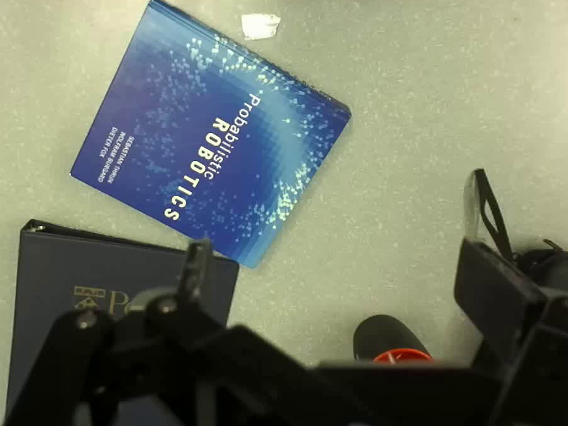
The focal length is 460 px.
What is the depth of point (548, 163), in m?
0.536
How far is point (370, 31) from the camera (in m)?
0.494
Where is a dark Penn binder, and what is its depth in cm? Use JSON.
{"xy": [82, 269], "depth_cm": 55.7}
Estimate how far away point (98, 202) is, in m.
0.560
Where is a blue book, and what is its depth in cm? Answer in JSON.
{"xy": [214, 133], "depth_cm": 49.6}
